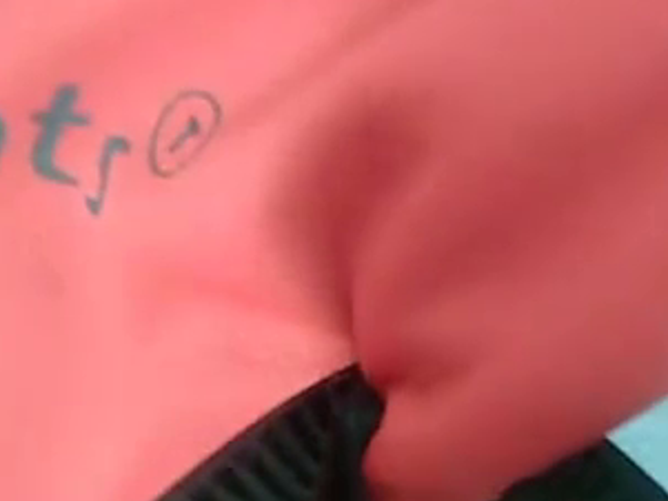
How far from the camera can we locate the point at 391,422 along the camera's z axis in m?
0.124

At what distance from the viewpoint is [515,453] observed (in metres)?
0.122

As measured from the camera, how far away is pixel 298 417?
4.72 inches

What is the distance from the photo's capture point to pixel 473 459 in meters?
0.122

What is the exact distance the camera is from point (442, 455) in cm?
12.2
